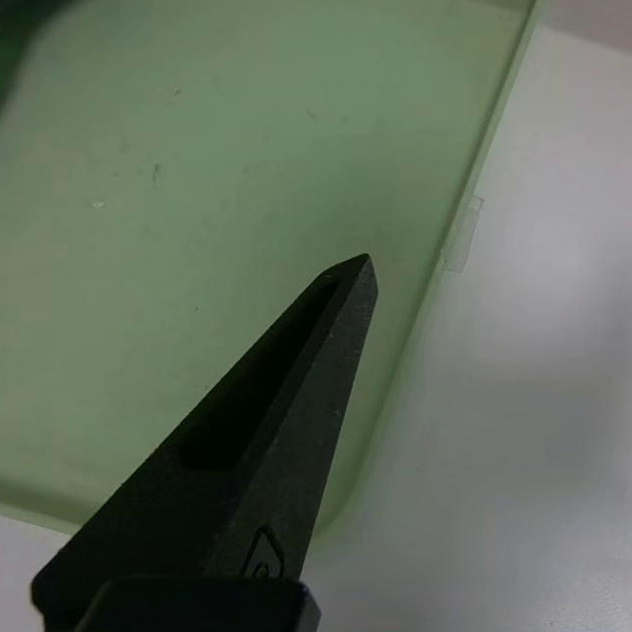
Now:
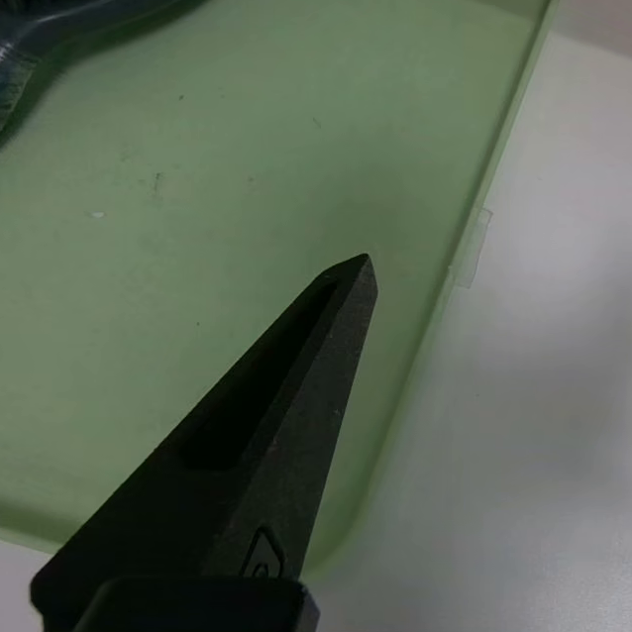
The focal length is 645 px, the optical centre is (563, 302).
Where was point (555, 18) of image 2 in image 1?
[543, 11]
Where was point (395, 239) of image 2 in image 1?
[388, 227]
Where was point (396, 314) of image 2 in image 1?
[390, 299]
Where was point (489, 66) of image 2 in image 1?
[479, 59]
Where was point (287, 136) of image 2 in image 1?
[282, 128]
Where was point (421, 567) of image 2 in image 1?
[416, 545]
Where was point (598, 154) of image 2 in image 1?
[587, 142]
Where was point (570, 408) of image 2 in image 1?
[561, 389]
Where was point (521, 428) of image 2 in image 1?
[514, 409]
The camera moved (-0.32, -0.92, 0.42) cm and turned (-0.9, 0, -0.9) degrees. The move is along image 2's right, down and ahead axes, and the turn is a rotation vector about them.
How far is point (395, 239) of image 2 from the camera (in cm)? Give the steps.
In image 1: (388, 227)
Lens distortion: small
With the camera's turn undone = (388, 227) rotated by (0.9, 0, 0.9) degrees = (389, 214)
Shift in y = 214 - 239 = -25 px
Pixels from centre = 214 - 302 = -88 px
Depth = (focal length · move down - pixels from centre · move ahead) / shift = (645 · (-0.92) - (-88) · 0.42) / (-25) = (-593.4 - (-36.96)) / (-25) = -556.44 / (-25) = 22.3 cm
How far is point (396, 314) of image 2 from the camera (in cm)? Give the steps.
In image 1: (390, 299)
Lens distortion: small
With the camera's turn undone = (390, 299) rotated by (0.9, 0, 0.9) degrees = (390, 286)
Shift in y = 286 - 314 = -28 px
Pixels from centre = 286 - 302 = -16 px
Depth = (focal length · move down - pixels from centre · move ahead) / shift = (645 · (-0.92) - (-16) · 0.42) / (-28) = (-593.4 - (-6.72)) / (-28) = -586.68 / (-28) = 21.0 cm
